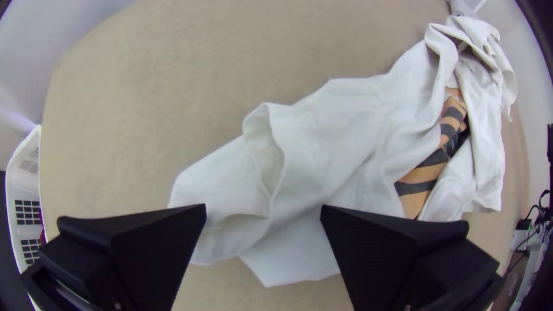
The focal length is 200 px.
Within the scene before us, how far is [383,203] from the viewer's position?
12.0 cm

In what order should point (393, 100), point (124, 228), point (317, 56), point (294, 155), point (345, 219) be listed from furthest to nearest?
point (317, 56) → point (393, 100) → point (294, 155) → point (345, 219) → point (124, 228)

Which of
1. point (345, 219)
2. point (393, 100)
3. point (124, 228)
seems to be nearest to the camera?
point (124, 228)

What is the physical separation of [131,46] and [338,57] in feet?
0.85

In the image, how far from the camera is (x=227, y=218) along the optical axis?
12.0cm

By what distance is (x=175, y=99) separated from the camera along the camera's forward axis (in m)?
0.17

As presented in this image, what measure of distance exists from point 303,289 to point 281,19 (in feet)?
0.92

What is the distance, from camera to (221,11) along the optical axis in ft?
0.63

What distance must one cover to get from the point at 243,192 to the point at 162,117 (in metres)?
0.12

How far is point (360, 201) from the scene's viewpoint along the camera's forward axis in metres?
0.12

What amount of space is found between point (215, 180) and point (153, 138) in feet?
0.30

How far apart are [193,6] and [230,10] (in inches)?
2.28

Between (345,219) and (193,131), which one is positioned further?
(193,131)

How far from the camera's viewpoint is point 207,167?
13.0 centimetres

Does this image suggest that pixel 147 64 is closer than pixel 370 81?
No

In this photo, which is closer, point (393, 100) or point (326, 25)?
point (393, 100)

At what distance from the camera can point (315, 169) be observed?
121 millimetres

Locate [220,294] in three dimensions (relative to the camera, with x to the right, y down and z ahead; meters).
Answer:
(-0.037, 0.121, 0.146)

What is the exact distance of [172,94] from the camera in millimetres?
175

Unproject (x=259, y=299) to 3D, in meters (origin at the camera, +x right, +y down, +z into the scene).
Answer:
(-0.003, 0.124, 0.145)

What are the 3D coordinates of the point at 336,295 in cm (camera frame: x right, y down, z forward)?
(6.9, 12.7, 14.4)

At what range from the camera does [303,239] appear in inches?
4.86

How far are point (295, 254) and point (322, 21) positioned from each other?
24.2 centimetres
